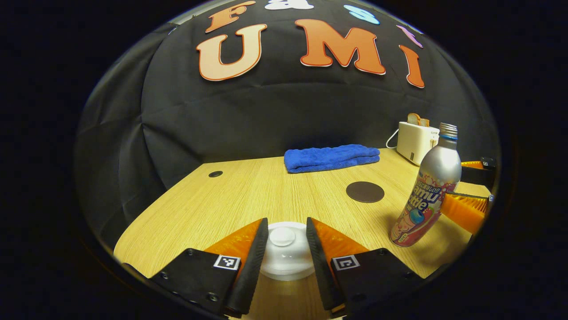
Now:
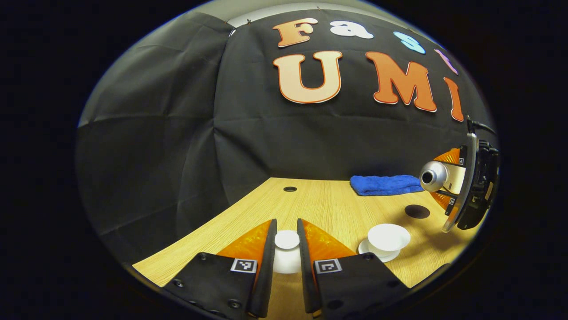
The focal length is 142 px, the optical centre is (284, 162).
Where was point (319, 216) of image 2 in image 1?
[231, 204]
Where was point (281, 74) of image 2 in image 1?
[201, 57]
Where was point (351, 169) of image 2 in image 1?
[285, 142]
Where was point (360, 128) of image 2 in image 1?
[286, 97]
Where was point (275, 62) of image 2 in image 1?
[198, 47]
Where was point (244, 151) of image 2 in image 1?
[171, 141]
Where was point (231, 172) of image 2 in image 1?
[165, 166]
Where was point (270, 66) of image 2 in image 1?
[194, 52]
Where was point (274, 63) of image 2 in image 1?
[197, 48]
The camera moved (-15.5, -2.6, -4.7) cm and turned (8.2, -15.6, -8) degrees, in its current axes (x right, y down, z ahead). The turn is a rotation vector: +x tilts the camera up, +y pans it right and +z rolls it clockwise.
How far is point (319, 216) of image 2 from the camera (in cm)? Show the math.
Same point in image 1: (231, 204)
Lens distortion: too large to triangulate
Depth ≈ 36.6 cm
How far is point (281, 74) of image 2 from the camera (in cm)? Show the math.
Same point in image 1: (201, 57)
Lens distortion: too large to triangulate
Depth ≈ 56.5 cm
